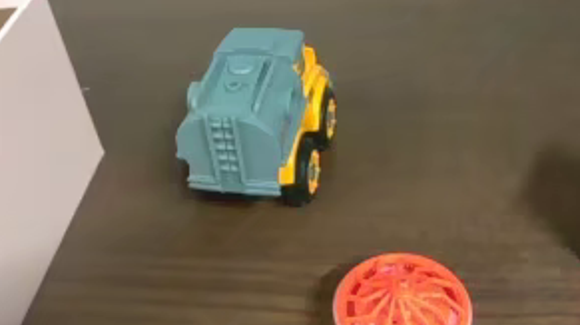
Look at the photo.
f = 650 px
### I'm wondering how far the spot at pixel 499,62 is from the spot at pixel 341,46. (Unit: cm) Leave out the unit.
9.9

### In this picture, how far from the camera is the spot at pixel 509,240, in cm? Leave out the unit.
29.4

### Could you estimate how far the spot at pixel 499,62 is from the camera, in cm? Leave out the unit.
39.9

### Give me the range from the camera to the spot at pixel 481,256. (Unit: cm) Leave out the unit.
28.8

### What's the camera's distance to the spot at pixel 391,164, in cm? Leave out the unit.
33.9

### what is distance of the spot at pixel 383,72 to the camera
(Unit: cm) Leave out the unit.
40.2

### Find the distance between the spot at pixel 341,46 and the camera. (Unit: cm) Leave out the unit.
42.8

